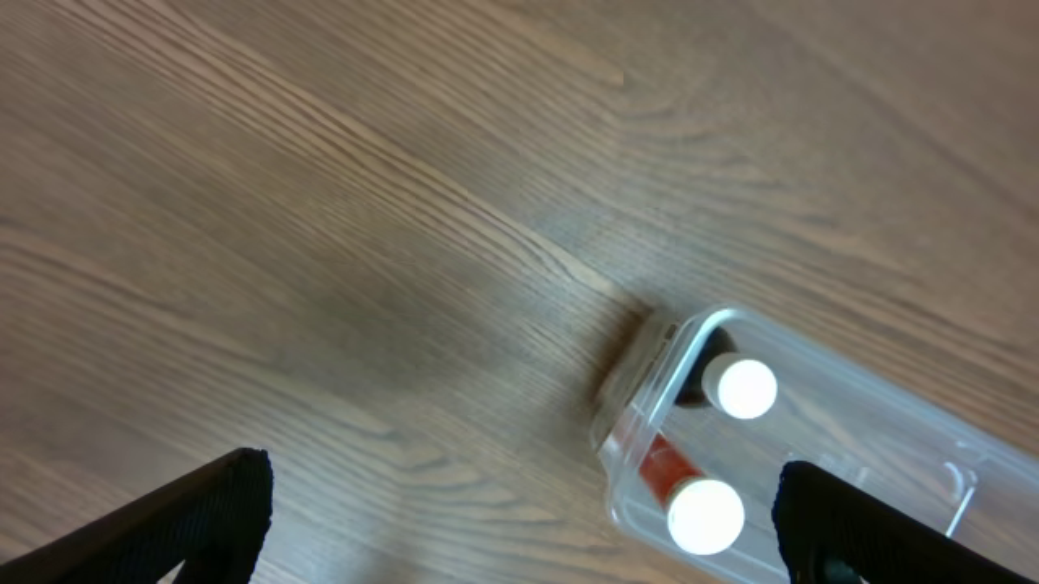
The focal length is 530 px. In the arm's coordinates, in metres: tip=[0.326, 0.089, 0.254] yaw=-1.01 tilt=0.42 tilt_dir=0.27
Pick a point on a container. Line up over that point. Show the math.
Container: at (838, 420)
Where the gripper would land: (472, 322)
Offset right in the image ≈ 0.271 m
Offset up in the image ≈ -0.076 m
Image right, in the arm's axes = (cos(yaw), sin(yaw)) = (cos(-1.01), sin(-1.01)) = (0.532, -0.847)
Image up, in the arm's axes = (-sin(yaw), cos(yaw)) = (0.847, 0.532)
Move = offset right × image right + offset up × image up = 0.271 × (0.532, -0.847) + (-0.076) × (0.847, 0.532) = (0.080, -0.270) m
New position = tip + move = (0.326, 0.089) + (0.080, -0.270) = (0.406, -0.181) m
Distance to move = √(0.080² + (-0.270)²) = 0.282 m
Lined up before the move (within 0.02 m)? 0.282 ≥ 0.02, so no
